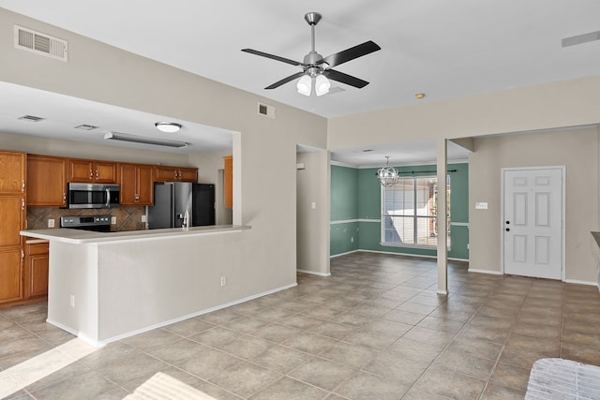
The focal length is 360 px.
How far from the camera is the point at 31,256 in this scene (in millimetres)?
4789

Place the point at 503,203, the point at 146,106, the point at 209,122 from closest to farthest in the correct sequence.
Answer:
the point at 146,106 → the point at 209,122 → the point at 503,203

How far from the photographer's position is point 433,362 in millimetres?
3031

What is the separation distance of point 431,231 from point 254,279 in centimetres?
548

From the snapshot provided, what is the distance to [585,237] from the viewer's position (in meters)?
5.88

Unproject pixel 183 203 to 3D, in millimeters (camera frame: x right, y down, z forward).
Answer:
(-2015, 65, 6195)

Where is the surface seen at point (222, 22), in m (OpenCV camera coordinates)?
(-0.65, -1.48, 3.00)

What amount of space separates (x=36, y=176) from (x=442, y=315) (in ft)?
18.7

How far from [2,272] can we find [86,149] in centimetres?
218

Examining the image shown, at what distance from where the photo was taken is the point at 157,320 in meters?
3.84

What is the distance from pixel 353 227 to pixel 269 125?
5070mm

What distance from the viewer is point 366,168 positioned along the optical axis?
9.66 meters

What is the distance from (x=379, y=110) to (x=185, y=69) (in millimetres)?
3116

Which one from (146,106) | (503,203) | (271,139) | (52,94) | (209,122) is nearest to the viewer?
(52,94)

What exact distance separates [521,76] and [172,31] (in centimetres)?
392

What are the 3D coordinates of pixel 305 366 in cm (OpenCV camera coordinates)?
(4, 137, 295)

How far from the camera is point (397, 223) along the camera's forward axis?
9.28 meters

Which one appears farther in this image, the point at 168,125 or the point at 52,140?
the point at 52,140

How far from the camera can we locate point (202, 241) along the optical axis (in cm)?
430

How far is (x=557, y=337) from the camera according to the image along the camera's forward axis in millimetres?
3557

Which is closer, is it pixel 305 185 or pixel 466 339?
pixel 466 339

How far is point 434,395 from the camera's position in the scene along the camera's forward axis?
2.51 m

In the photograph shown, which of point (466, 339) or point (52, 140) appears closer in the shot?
point (466, 339)
